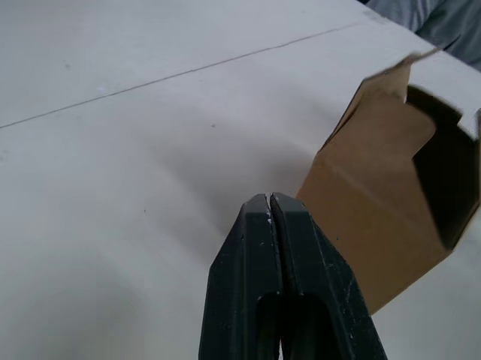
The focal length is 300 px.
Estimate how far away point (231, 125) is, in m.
0.24
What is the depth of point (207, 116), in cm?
23.6
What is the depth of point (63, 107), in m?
0.21
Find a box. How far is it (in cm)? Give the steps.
Position in the image: (389, 189)
Endpoints: (349, 104), (446, 256)
Apparent span = sqrt((446 - 349)**2 + (256 - 104)**2) = 180 px
True span ~ 7.1 cm
Distance from the camera = focal length * true span / apparent span = 300 * 7.1 / 180 = 11.8 cm
